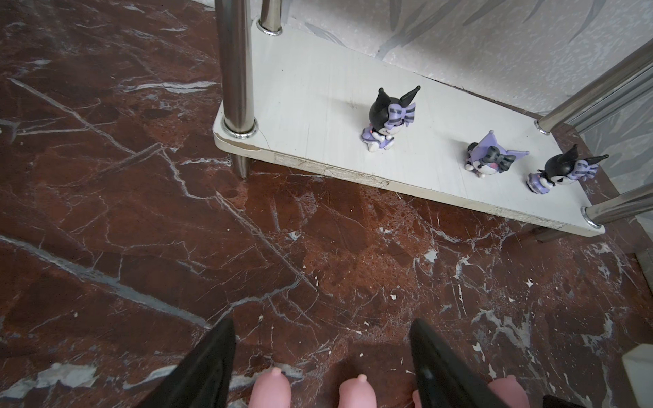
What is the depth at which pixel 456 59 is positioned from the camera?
495mm

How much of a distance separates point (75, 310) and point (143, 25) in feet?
1.12

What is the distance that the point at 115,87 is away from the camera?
260 mm

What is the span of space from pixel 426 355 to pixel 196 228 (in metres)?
0.21

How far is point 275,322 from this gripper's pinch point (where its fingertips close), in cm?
12.8

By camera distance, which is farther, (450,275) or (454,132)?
(454,132)

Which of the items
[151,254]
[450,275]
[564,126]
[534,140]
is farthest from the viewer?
[564,126]

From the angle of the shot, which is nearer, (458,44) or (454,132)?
(454,132)

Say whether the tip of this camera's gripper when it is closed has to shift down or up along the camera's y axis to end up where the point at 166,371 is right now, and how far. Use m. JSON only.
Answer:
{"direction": "down", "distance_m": 0.066}

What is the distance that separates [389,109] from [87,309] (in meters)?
0.28

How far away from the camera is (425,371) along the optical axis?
79 mm

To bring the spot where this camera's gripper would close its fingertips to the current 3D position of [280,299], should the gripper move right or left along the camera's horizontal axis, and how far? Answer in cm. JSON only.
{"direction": "left", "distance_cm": 4.1}

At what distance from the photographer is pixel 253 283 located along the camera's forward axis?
8.38 inches

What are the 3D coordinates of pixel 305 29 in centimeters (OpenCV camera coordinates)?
(-3.9, -31.2, 44.1)

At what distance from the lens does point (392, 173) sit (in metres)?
0.24

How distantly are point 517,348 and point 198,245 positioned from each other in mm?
365

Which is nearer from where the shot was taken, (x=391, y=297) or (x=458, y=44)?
(x=391, y=297)

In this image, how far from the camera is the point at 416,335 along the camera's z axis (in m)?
0.09

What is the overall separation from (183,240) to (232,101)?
0.13 metres

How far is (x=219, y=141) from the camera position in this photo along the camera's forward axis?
0.20 m

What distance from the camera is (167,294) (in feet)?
0.62

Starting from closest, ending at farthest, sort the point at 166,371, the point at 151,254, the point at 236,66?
the point at 236,66 → the point at 166,371 → the point at 151,254

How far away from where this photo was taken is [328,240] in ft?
0.83

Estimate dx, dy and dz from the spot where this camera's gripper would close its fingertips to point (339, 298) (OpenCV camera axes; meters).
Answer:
(0.015, 0.038, 0.136)

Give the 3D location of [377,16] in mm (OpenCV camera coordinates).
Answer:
(98, -326, 428)

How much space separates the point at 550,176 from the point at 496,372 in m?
0.22

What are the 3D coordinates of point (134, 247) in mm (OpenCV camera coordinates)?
(-165, 36, 198)
